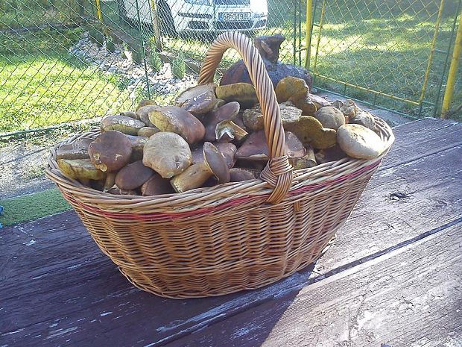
Determine whether the wicker basket @ (225, 212) is wider than 27 in.
Answer:
no
How long would the brown mushroom cap @ (261, 148) be if I held it up to a ruler in inches? Roughly is fine. Reply in plain English.
Answer:
Measured along its longest side, the brown mushroom cap @ (261, 148) is about 4 in.
The basket rim @ (218, 189): how long in inches? Roughly is fine. Reply in plain English.
Answer:
The maximum extent of the basket rim @ (218, 189) is roughly 17 in.
Find the depth of the pile of mushrooms @ (215, 139). Report lengths in inches. Roughly is fine. Reply in plain English.
Answer:
The camera sees the pile of mushrooms @ (215, 139) at a depth of 40 in.
how big is the pile of mushrooms @ (215, 139) lengthwise
Report lengths in inches. Roughly is fine. Reply in plain English.
Answer:
The estimated length of the pile of mushrooms @ (215, 139) is 19 in.
Let me know the depth of the wicker basket @ (225, 212). Report lengths in inches. Roughly is fine. Reply in plain English.
Answer:
The distance between the lens and the wicker basket @ (225, 212) is 36 in.
